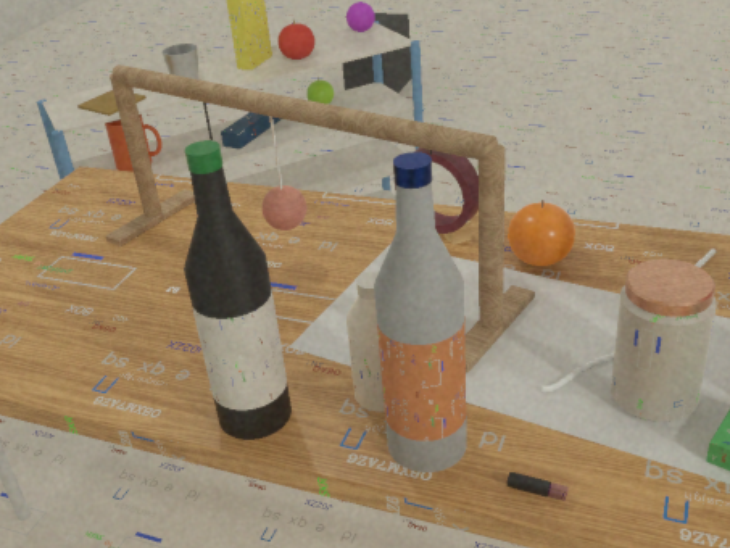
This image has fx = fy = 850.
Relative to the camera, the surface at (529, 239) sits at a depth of 102 cm.
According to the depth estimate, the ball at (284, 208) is 104 cm from the camera.
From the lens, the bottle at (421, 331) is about 70 cm away.
